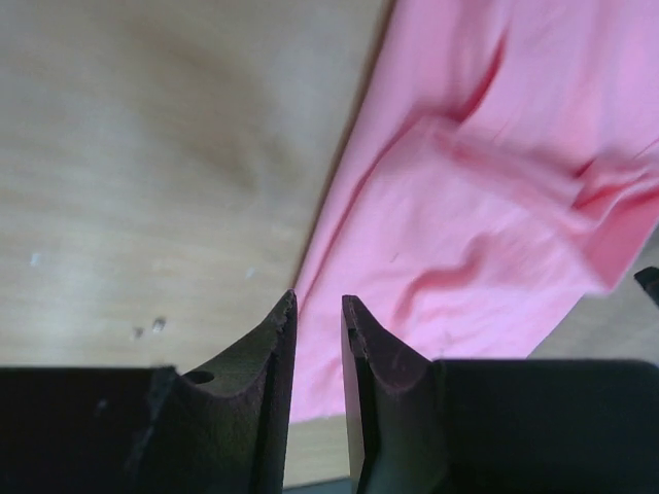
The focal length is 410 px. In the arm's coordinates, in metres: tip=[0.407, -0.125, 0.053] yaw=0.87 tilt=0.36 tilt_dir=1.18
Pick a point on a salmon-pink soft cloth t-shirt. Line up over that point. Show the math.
Salmon-pink soft cloth t-shirt: at (492, 198)
Going straight down, the gripper lands at: (290, 231)
Gap right in the image ≈ 0.082 m
Gap up in the image ≈ 0.014 m
Image right, in the arm's axes = (cos(yaw), sin(yaw)) = (cos(0.87), sin(0.87)) = (0.645, 0.764)
Image up, in the arm's axes = (-sin(yaw), cos(yaw)) = (-0.764, 0.645)
Move = gap right · image right + gap up · image up = 0.082 · (0.645, 0.764) + 0.014 · (-0.764, 0.645) = (0.042, 0.072) m
Target = tip + move = (0.407, -0.125) + (0.042, 0.072) = (0.449, -0.053) m
Length of the move = √(0.042² + 0.072²) = 0.083 m
Lined up before the move (within 0.02 m)? 0.083 ≥ 0.02, so no
